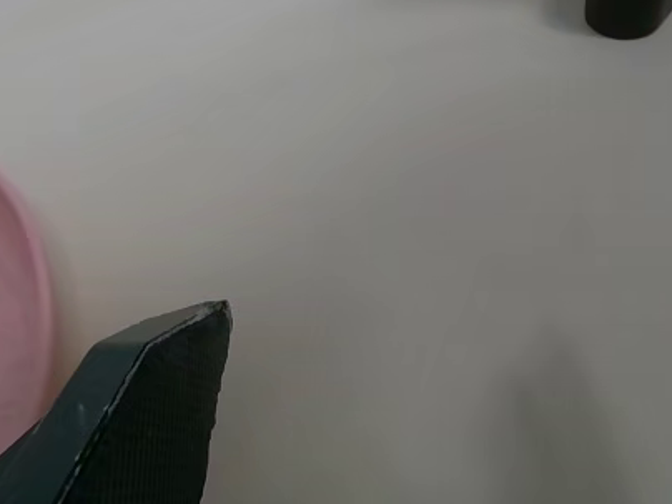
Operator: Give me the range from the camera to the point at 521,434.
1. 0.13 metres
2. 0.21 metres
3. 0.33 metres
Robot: 1
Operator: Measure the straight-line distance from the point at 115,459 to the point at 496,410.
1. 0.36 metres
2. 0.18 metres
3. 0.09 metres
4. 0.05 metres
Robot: 3
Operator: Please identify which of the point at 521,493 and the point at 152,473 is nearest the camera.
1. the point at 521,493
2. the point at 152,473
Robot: 2
